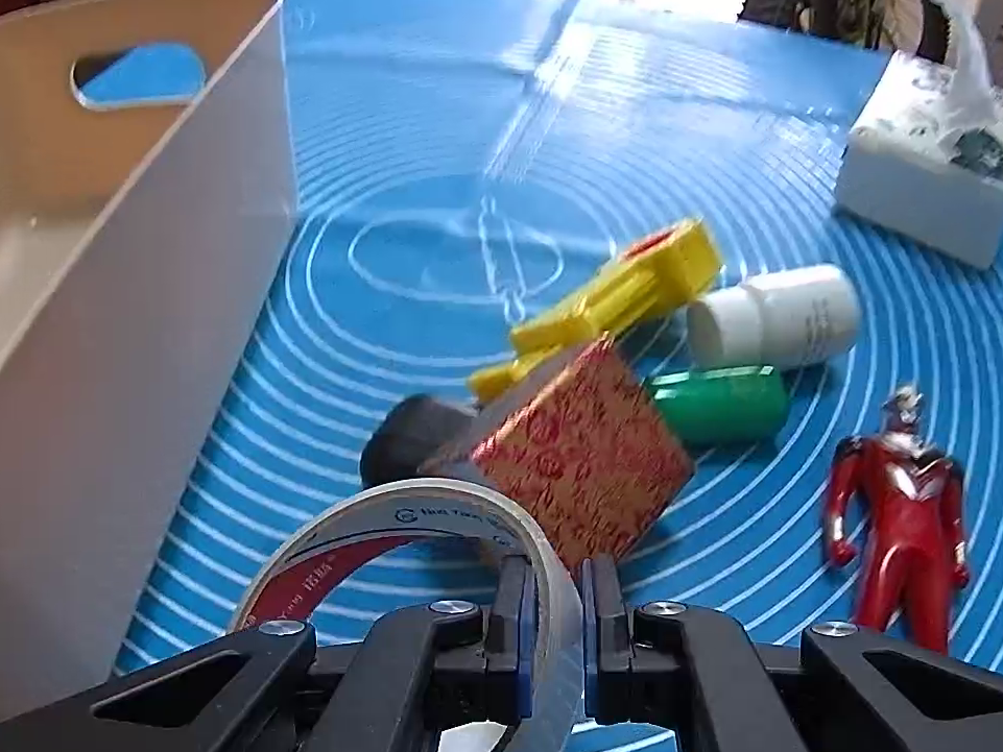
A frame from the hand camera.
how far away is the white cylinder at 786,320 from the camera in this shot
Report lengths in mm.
278
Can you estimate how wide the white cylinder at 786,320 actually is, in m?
0.036
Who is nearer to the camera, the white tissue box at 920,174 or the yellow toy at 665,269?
yellow toy
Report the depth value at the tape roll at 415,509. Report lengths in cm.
15.1
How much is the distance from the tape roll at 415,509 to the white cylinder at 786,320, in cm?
17.6
